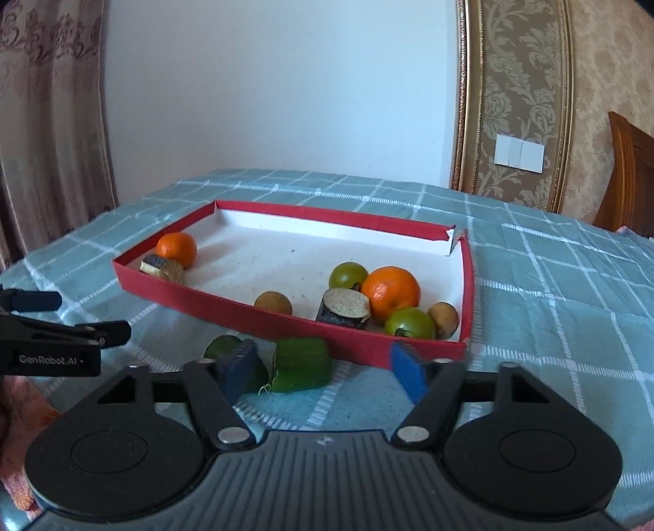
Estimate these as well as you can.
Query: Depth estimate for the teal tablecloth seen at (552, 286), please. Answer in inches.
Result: 10.8
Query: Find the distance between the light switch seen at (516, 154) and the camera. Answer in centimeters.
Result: 70.9
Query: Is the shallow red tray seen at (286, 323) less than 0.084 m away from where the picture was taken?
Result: No
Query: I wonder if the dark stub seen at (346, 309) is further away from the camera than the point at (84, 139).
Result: No
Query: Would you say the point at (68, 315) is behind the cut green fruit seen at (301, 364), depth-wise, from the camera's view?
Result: Yes
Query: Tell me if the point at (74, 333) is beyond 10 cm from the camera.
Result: Yes
